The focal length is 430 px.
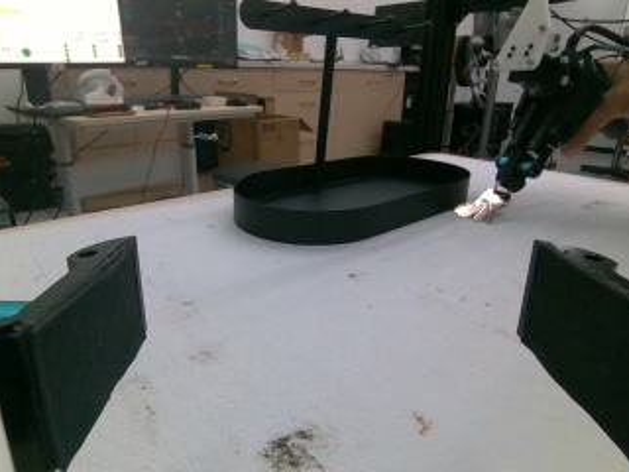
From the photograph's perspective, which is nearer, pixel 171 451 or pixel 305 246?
pixel 171 451

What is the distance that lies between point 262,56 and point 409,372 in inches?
92.01

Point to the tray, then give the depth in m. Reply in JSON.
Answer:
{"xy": [344, 211], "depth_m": 0.368}

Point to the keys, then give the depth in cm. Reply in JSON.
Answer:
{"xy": [480, 207], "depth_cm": 46.2}

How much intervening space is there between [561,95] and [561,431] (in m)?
0.340

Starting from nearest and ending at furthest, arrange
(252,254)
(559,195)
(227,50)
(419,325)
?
(419,325)
(252,254)
(559,195)
(227,50)

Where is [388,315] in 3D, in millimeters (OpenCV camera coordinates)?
(46, 50, 272)

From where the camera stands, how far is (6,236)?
0.358m

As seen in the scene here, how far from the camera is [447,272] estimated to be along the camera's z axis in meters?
0.340

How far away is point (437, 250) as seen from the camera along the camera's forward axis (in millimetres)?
385

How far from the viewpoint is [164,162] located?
1.650m

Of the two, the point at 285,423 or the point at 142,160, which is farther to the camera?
the point at 142,160

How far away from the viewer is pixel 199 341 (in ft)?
0.757

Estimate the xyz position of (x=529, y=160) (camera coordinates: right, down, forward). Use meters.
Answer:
(0.218, -0.077, 0.445)

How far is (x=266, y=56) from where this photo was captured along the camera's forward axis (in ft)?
7.541

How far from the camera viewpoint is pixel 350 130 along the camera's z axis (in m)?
2.670

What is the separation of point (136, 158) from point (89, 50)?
392mm

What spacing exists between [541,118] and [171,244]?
0.379 metres

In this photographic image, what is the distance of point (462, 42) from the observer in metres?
2.506
